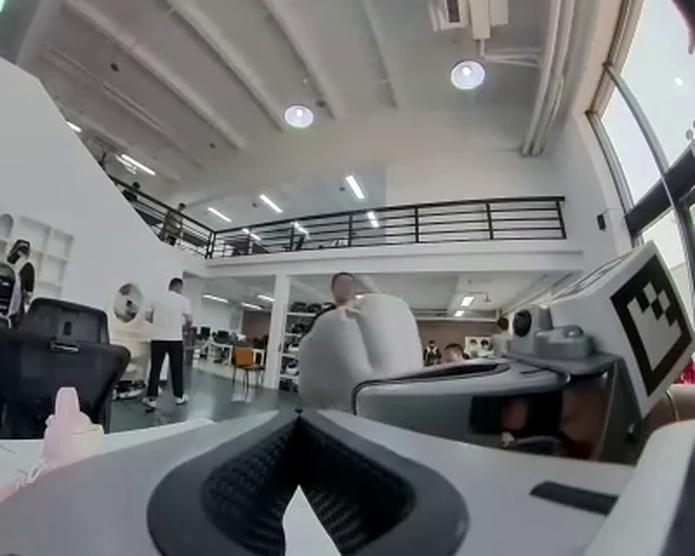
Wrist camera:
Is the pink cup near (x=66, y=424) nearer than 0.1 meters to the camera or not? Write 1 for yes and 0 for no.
0

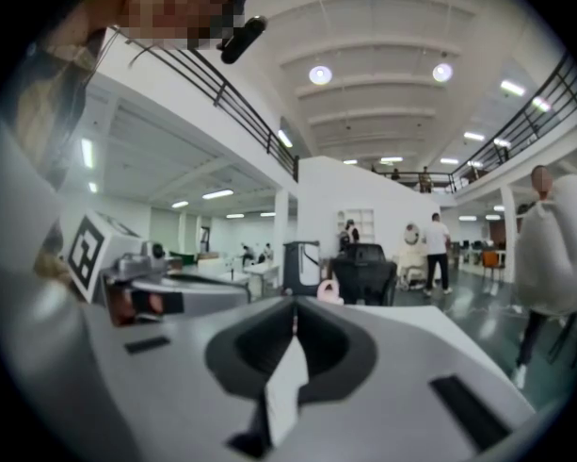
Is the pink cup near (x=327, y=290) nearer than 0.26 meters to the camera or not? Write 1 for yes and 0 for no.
0

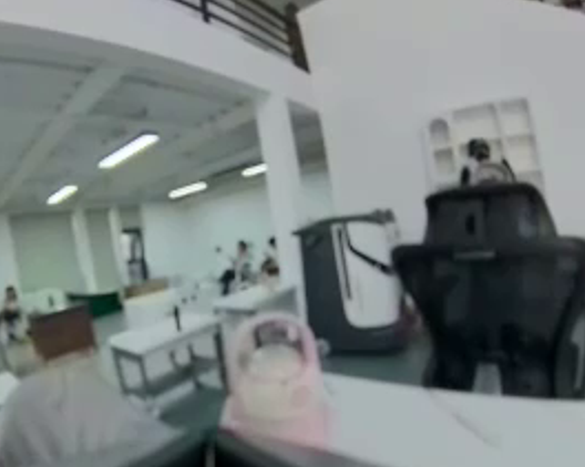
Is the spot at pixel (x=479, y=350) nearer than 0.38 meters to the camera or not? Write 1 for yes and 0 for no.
0

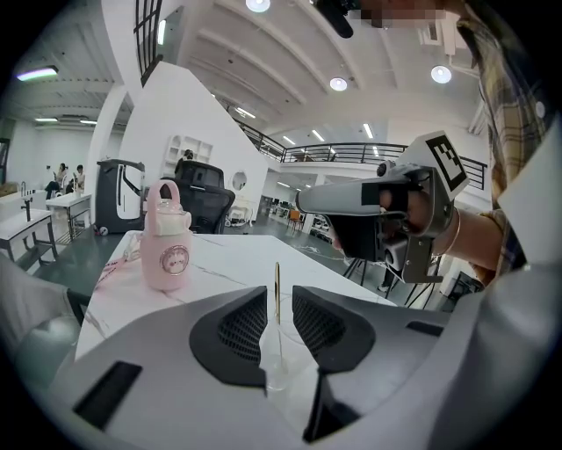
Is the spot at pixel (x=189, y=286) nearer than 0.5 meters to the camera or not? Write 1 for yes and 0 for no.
1

